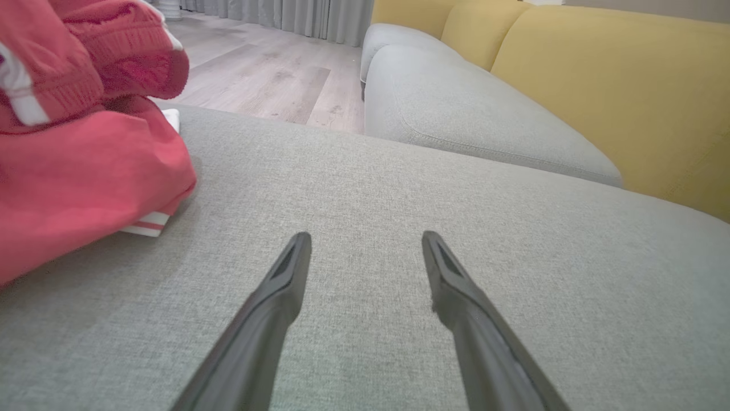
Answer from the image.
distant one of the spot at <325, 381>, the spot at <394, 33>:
the spot at <394, 33>
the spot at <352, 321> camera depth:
15.4 cm
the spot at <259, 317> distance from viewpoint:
7.0 cm
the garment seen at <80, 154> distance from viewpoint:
12.4 cm
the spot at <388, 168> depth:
29.5 cm
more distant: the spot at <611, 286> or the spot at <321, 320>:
the spot at <611, 286>
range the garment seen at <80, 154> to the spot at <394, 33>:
197.7 cm
